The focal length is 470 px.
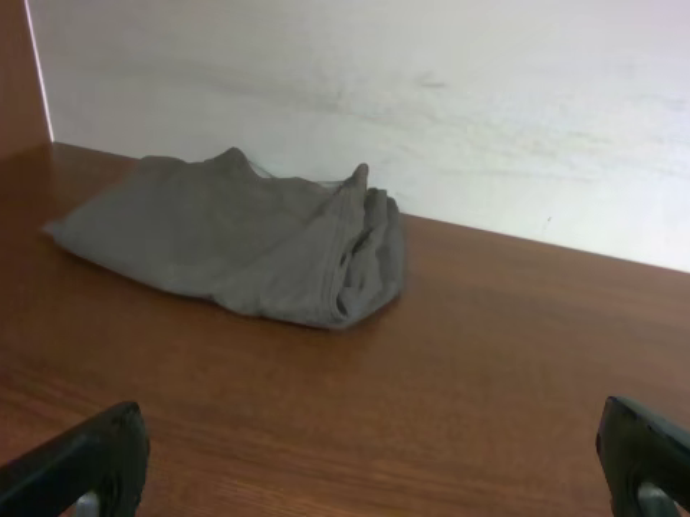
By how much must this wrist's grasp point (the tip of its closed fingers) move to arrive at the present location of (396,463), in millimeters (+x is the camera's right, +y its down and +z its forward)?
(27, 96, 197)

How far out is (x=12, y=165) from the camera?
24.25 inches

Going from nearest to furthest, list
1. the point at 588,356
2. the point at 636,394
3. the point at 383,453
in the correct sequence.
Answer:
the point at 383,453 < the point at 636,394 < the point at 588,356

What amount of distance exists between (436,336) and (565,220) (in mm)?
298

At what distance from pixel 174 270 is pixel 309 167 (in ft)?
0.929

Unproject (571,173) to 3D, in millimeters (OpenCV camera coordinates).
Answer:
(281, -106, 560)

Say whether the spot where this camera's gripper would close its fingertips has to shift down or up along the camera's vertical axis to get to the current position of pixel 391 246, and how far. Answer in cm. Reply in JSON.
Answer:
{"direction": "up", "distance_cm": 4.7}

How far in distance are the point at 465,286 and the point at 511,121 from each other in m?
0.217

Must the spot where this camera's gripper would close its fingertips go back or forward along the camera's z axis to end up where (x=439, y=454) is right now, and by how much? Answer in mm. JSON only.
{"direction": "forward", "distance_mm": 206}

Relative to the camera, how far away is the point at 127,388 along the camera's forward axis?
321 mm

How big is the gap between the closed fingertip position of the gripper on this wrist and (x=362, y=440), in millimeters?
227

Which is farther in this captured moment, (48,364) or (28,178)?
(28,178)

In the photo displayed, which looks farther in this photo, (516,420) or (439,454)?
(516,420)

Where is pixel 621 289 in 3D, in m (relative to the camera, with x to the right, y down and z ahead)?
(0.324, 0.036, 0.522)

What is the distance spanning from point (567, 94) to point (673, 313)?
0.902 feet

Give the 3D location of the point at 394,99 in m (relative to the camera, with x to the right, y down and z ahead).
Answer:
(0.062, -0.195, 0.570)

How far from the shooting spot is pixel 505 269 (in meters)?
0.530

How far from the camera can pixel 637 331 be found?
0.452 meters

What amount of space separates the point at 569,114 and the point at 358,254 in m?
0.309

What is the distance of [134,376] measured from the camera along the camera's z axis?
0.330 m

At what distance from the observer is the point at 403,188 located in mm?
619

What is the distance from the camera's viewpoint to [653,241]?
574 mm

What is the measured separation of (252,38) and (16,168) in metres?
0.338

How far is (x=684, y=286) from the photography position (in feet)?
1.799

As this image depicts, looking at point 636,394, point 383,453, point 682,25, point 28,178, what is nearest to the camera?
point 383,453

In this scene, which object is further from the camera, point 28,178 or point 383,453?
point 28,178

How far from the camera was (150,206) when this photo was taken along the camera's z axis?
469 millimetres
